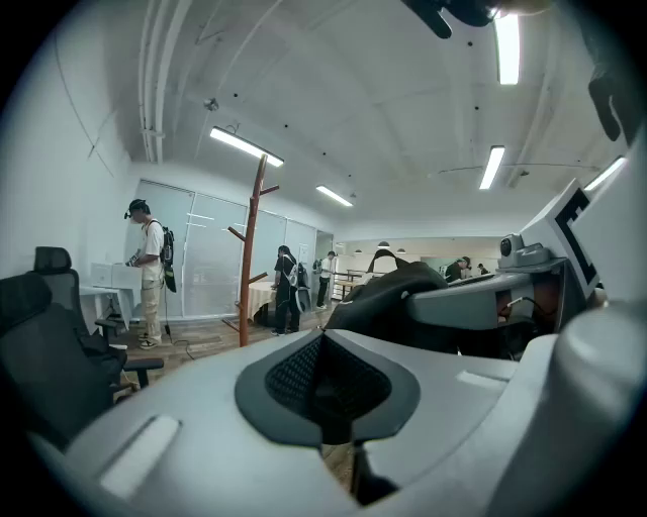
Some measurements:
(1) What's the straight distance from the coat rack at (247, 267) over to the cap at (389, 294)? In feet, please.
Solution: 1.9
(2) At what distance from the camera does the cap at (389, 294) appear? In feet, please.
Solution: 0.4
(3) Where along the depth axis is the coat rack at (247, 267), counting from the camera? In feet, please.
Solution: 1.9
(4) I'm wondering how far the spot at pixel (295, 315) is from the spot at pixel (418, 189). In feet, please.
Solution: 14.4
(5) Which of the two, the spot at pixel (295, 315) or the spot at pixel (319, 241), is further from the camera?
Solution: spot at pixel (319, 241)
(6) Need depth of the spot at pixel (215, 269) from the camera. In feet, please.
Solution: 8.3
